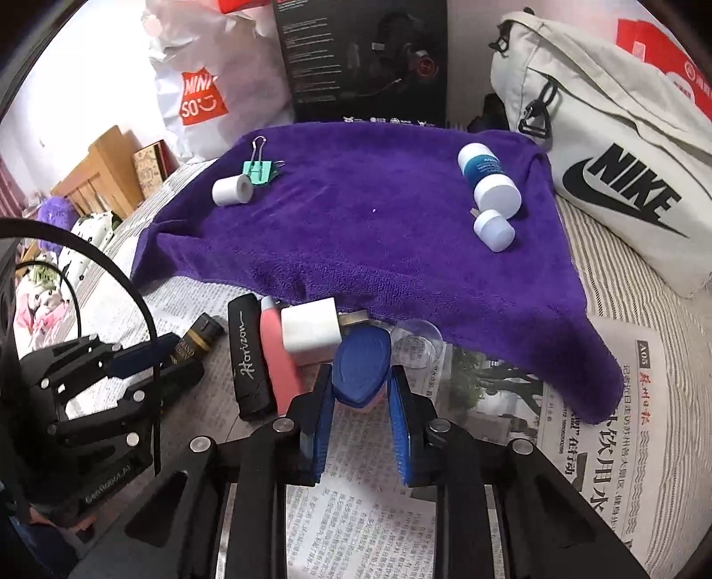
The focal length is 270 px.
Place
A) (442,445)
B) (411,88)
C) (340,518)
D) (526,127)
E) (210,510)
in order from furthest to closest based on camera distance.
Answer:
1. (411,88)
2. (526,127)
3. (340,518)
4. (442,445)
5. (210,510)

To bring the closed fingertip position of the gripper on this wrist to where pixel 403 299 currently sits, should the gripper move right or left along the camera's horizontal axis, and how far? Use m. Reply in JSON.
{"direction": "right", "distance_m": 0.018}

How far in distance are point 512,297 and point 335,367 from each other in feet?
0.380

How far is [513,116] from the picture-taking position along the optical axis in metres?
0.197

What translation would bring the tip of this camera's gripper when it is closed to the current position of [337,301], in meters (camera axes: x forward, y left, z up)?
(0.015, 0.014, 0.038)

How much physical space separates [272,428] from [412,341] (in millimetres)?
94

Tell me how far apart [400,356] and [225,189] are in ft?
0.718

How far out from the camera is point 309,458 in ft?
0.216

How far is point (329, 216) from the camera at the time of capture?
0.208m

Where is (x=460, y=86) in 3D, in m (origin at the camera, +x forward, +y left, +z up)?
(0.287, -0.145, 0.321)

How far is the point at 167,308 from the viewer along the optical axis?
7.16 inches

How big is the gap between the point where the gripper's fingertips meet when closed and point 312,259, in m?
0.066

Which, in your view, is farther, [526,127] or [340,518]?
[526,127]

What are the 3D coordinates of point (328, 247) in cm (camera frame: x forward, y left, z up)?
(18.9, 2.4, 4.0)

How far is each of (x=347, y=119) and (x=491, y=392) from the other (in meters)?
0.358

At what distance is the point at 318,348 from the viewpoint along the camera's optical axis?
131mm

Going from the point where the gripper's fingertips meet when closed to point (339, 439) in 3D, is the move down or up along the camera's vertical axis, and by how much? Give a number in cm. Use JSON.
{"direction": "down", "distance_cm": 2.9}

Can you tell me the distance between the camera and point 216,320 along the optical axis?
6.69 inches

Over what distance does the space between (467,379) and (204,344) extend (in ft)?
0.515

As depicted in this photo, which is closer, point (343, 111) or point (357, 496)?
point (357, 496)

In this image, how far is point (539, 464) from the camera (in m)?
0.054

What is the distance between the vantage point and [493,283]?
0.159m

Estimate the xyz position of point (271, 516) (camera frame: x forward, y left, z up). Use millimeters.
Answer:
(43, 19, -45)

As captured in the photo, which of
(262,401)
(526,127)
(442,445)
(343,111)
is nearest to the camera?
(442,445)

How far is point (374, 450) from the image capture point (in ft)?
0.388

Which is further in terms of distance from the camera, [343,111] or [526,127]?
[343,111]

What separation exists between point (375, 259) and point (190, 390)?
0.148 m
